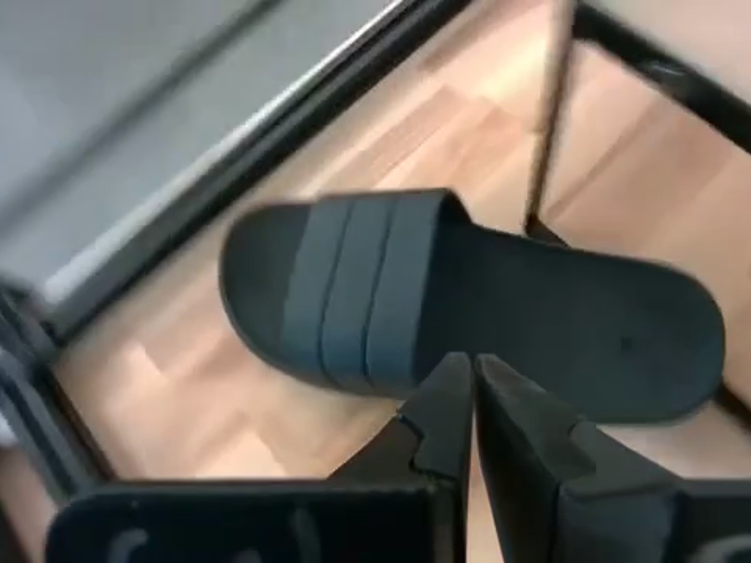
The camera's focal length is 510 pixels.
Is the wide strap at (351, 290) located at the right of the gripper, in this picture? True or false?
False.

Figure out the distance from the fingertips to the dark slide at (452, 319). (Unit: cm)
12.2 cm.

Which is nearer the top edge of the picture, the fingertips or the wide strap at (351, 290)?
The wide strap at (351, 290).

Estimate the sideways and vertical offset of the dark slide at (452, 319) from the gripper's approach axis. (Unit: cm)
0.2 cm to the right / 3.8 cm down.

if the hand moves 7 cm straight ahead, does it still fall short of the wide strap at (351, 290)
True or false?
True.

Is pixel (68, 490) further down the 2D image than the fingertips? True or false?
True.

